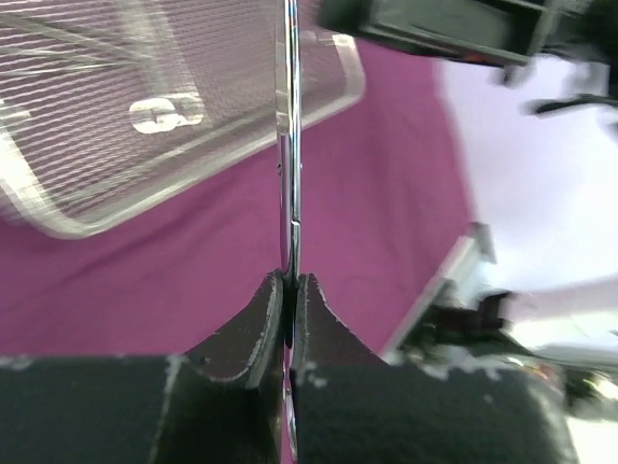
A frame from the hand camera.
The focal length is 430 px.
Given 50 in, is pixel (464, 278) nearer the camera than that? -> Yep
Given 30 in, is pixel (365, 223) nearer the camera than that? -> Yep
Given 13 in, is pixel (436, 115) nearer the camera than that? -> Nope
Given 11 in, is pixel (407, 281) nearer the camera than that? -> Nope
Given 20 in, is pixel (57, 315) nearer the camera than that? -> Yep
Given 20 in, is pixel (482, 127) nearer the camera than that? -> Nope
